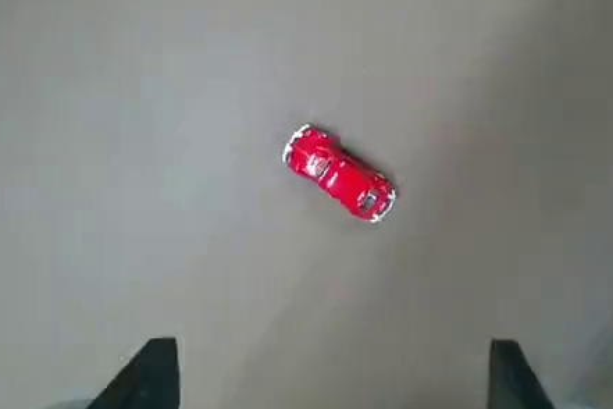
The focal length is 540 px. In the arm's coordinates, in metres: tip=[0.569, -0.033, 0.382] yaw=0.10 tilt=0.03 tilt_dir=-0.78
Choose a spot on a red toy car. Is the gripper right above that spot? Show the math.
Red toy car: pixel (314, 155)
Going straight down, the gripper lands at: (356, 170)
Error right in the picture: about -0.039 m
Error up in the picture: about 0.015 m
Picture right, in the arm's axes = (cos(yaw), sin(yaw)) = (cos(0.10), sin(0.10)) = (0.995, 0.100)
Picture up, in the arm's axes = (-sin(yaw), cos(yaw)) = (-0.100, 0.995)
Move = error right * picture right + error up * picture up = -0.039 * (0.995, 0.100) + 0.015 * (-0.100, 0.995) = (-0.040, 0.011) m
Goal = tip + move = (0.569, -0.033) + (-0.040, 0.011) = (0.529, -0.022) m
Distance to move = sqrt((-0.040)^2 + 0.011^2) = 0.041 m
Lined up (within 0.02 m)? 0.041 >= 0.02, so no
